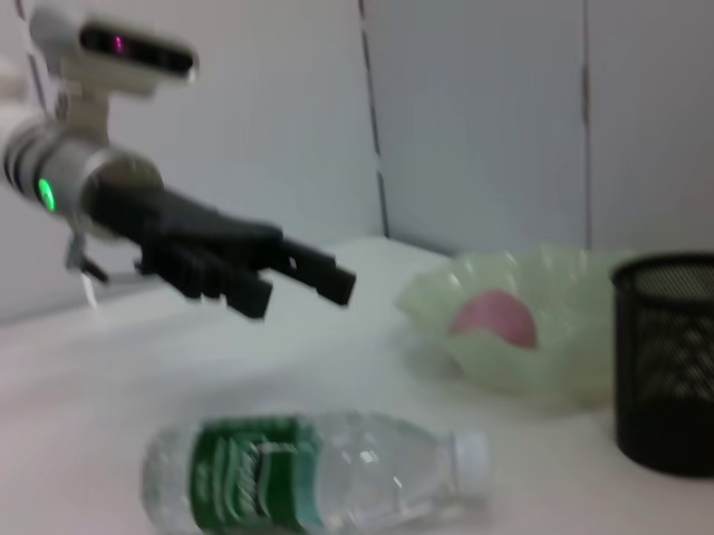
<question>To put the white cap near column 472, row 459 at the image centre by turning the camera, should the camera turn right or left?
[1] left
[2] right</question>
<answer>2</answer>
<question>If the image were flipped only top to bottom, which side of the bottle near column 340, row 473 would the white cap near column 472, row 459 be on, left or right?
[1] left
[2] right</question>
<answer>2</answer>
